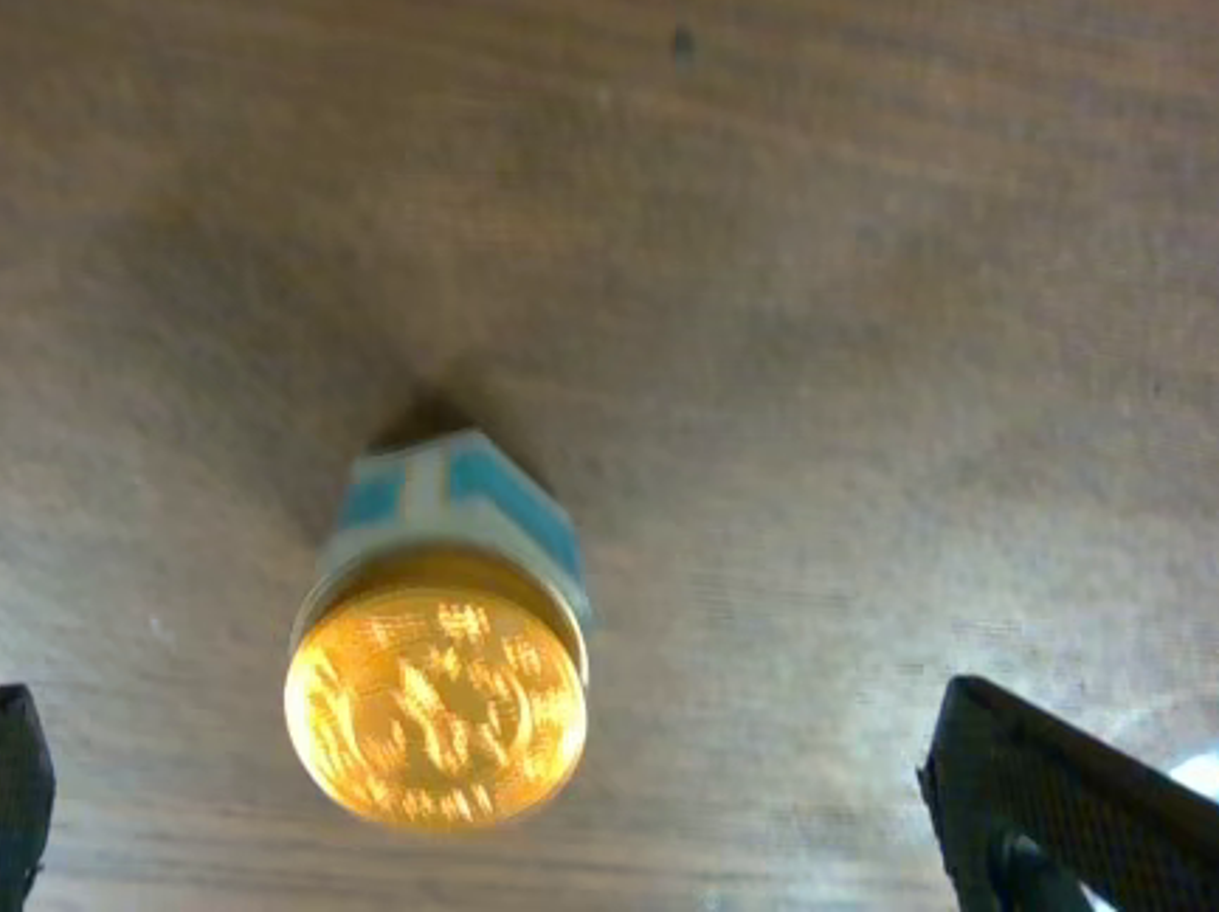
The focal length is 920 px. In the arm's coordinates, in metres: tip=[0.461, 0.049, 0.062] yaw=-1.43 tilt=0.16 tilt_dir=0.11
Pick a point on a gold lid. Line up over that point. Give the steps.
Gold lid: pixel (434, 713)
Spot straight below the gripper: (492, 623)
Error right in the picture ~ -0.007 m
Error up in the picture ~ -0.012 m
Picture right, in the arm's axes = (cos(yaw), sin(yaw)) = (cos(-1.43), sin(-1.43)) = (0.140, -0.990)
Picture up, in the arm's axes = (-sin(yaw), cos(yaw)) = (0.990, 0.140)
Move = error right * picture right + error up * picture up = -0.007 * (0.140, -0.990) + (-0.012) * (0.990, 0.140) = (-0.013, 0.005) m
Goal = tip + move = (0.461, 0.049) + (-0.013, 0.005) = (0.448, 0.054) m
Distance to move = sqrt((-0.013)**2 + 0.005**2) = 0.014 m
Lined up already (within 0.02 m)? 0.014 < 0.02, so yes
